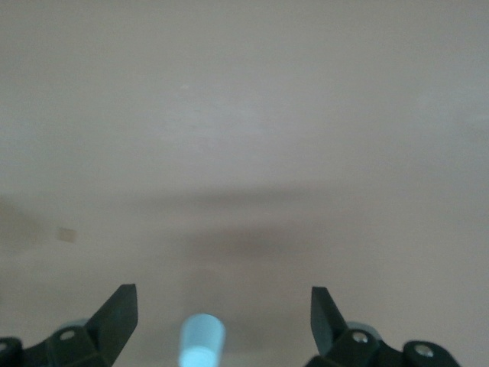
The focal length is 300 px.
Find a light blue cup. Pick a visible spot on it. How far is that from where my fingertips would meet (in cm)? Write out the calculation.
Where the fingertips would meet: pixel (226, 292), depth ≈ 16.4 cm
Light blue cup: pixel (202, 336), depth ≈ 49.0 cm
Ahead = object depth − fingertip depth = 49.0 − 16.4 = 32.6 cm
Right of the fingertips ≈ -6.2 cm
Down from the fingertips ≈ 19.2 cm
Straight-line distance = √(ahead² + right² + down²) = √(32.6² + (-6.2)² + 19.2²) = 38.3 cm
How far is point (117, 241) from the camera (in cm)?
51.6
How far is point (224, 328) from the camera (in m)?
0.55
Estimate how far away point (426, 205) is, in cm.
54.4
